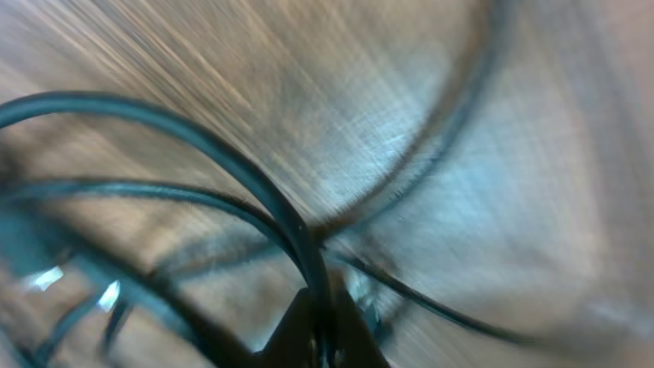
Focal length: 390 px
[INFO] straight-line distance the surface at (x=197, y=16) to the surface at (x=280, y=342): 75 mm
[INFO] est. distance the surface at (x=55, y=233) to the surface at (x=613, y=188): 196 mm
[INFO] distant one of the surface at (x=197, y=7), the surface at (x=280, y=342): the surface at (x=197, y=7)
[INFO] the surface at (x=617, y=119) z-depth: 128 mm
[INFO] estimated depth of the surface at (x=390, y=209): 137 mm
